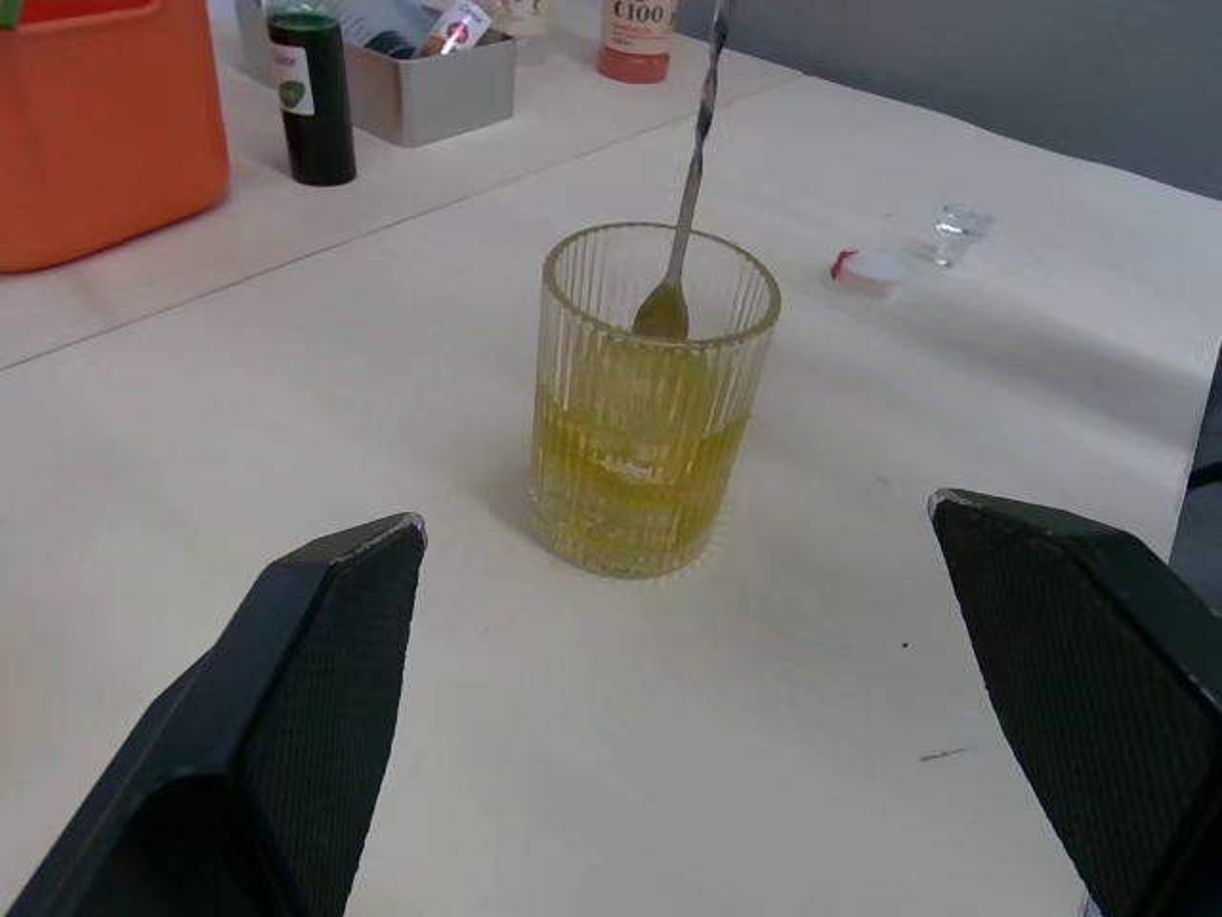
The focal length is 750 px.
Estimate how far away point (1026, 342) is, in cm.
38.7
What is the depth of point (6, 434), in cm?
27.0
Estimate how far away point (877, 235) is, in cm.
45.9
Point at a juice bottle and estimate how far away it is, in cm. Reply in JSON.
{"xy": [642, 58], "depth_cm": 61.8}
